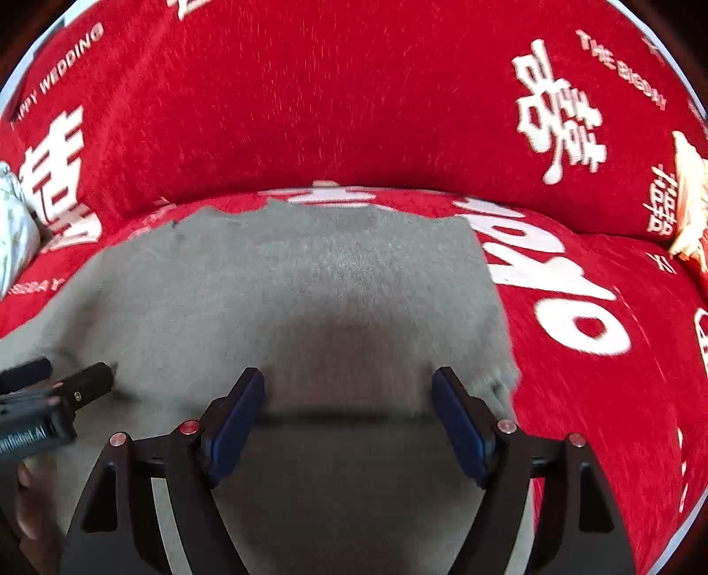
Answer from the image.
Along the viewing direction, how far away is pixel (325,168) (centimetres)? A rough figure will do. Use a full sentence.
Seen from the camera, pixel (325,168) lies at a depth of 29 cm.
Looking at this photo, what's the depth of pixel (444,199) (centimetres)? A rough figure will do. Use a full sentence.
Pixel (444,199) appears at a camera distance of 30 cm.
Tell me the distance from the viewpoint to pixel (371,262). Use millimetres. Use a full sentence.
From the viewpoint of this photo, pixel (371,262) is 190 mm away.
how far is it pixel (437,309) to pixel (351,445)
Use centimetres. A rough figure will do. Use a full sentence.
The Euclidean distance from pixel (437,309) to pixel (351,445) measures 9 cm.
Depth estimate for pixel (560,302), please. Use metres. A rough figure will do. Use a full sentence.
Along the camera's viewing axis, pixel (560,302) is 0.17 m out.
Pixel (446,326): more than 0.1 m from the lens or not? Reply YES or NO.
YES
